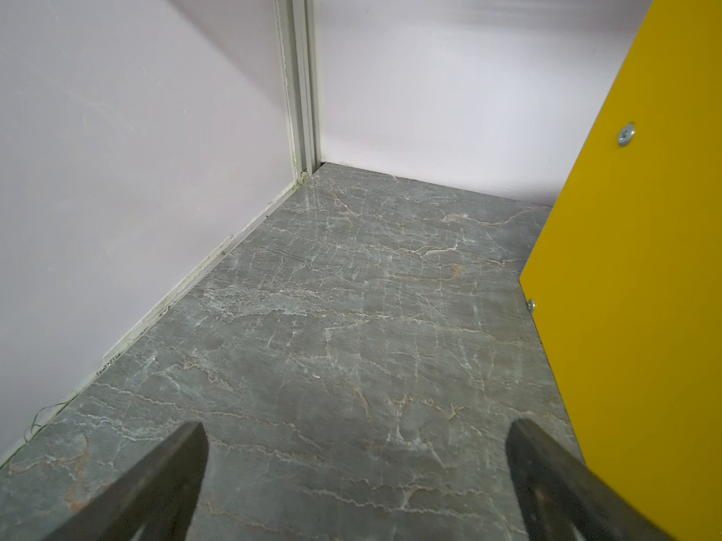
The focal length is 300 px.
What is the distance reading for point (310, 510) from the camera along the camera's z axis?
0.164m

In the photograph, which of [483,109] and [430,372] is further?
[483,109]

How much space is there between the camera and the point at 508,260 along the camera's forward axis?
0.311 m

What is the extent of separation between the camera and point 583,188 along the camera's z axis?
0.684 feet

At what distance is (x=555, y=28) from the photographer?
321 millimetres

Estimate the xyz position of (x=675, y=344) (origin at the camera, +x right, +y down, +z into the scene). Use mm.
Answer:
(136, 30, 137)

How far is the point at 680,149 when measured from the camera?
0.466 feet

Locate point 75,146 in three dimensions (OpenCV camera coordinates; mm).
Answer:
(-203, -83, 209)

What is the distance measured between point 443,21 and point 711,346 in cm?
36.9

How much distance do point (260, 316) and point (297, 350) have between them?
0.047 meters

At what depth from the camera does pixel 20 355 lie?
0.669 ft

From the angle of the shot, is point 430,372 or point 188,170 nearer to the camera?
point 430,372

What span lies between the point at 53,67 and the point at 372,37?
321 mm

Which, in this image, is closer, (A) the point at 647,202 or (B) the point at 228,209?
(A) the point at 647,202

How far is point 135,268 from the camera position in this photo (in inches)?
10.71

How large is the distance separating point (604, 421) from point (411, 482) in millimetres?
110

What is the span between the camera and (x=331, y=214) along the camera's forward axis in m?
0.366

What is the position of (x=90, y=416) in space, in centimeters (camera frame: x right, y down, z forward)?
(-17.7, 8.9, 19.5)

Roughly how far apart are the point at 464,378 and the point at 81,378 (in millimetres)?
306

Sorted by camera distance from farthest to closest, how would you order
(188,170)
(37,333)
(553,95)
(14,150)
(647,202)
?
(553,95) → (188,170) → (37,333) → (14,150) → (647,202)

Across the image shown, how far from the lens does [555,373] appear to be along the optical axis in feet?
0.733

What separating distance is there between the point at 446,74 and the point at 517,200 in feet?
0.560

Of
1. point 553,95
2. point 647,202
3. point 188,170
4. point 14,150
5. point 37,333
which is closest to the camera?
point 647,202
